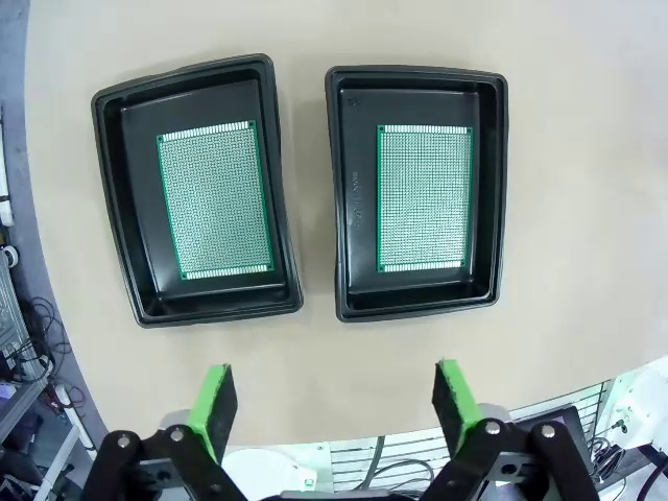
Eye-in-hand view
Find the depth of pixel (204, 16).
approximately 237 mm

Please report the distance between the lens and pixel (114, 361).
approximately 324 mm

What's the depth to pixel (448, 185)?
approximately 297 mm

Estimate the distance between the camera and pixel (487, 390).
approximately 375 mm

Looking at this photo, what's the depth of pixel (58, 365)?
approximately 1274 mm

Which lies at the greater depth: pixel (564, 244) or pixel (440, 398)?
pixel (564, 244)

Pixel (204, 16) to pixel (448, 185), how far?
approximately 239 mm

